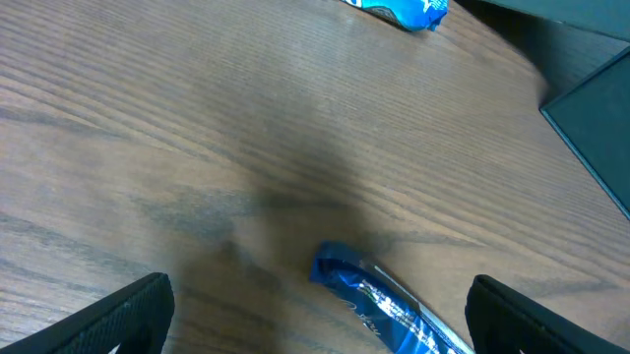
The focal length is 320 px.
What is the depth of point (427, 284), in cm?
20.9
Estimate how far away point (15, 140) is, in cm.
18.3
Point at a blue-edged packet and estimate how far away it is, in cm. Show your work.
Pixel: (397, 318)
Endpoints: (370, 330), (404, 290)
Apparent size = sqrt((404 - 370)^2 + (330 - 290)^2) = 52 px
Actual size ≈ 3.1 cm
Depth = focal length * actual size / apparent size = 320 * 3.1 / 52 = 19.1 cm
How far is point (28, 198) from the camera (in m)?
0.174
